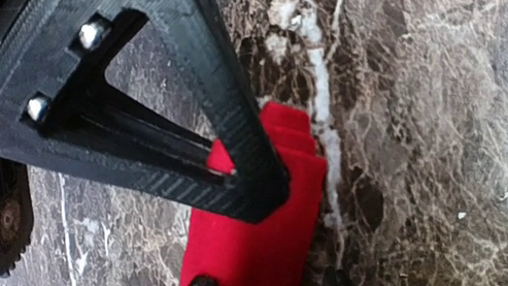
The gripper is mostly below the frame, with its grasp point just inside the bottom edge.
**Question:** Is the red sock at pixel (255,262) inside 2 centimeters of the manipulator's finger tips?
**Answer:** Yes

